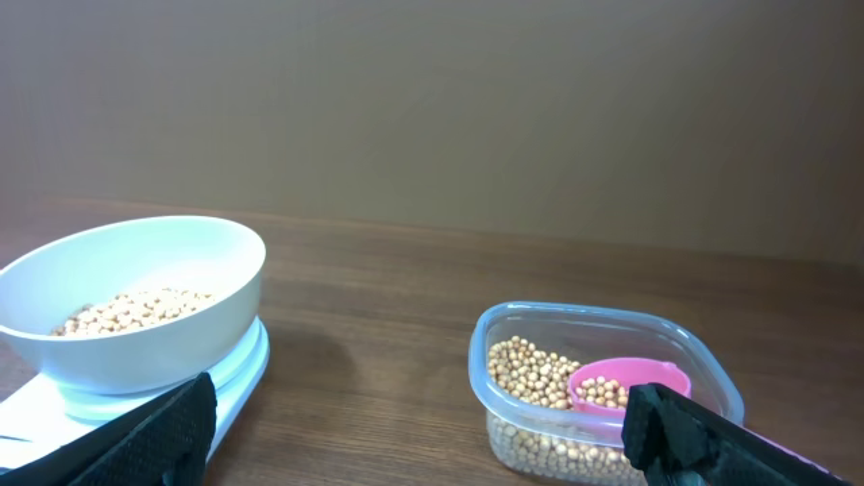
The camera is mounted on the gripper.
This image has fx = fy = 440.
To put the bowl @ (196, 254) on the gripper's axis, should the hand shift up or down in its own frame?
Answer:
Down.
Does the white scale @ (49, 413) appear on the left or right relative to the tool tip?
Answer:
Left.
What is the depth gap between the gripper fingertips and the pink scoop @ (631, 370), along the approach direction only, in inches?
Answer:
6.9 inches.
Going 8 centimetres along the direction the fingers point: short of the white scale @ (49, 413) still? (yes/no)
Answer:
Yes.
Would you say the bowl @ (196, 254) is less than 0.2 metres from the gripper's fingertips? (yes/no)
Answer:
No.
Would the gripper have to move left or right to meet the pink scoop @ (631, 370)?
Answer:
Right.
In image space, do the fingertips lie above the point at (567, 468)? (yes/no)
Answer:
Yes.
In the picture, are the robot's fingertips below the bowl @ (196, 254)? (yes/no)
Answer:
Yes.
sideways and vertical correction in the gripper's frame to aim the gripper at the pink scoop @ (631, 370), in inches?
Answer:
5.7 inches to the right and 5.6 inches down.
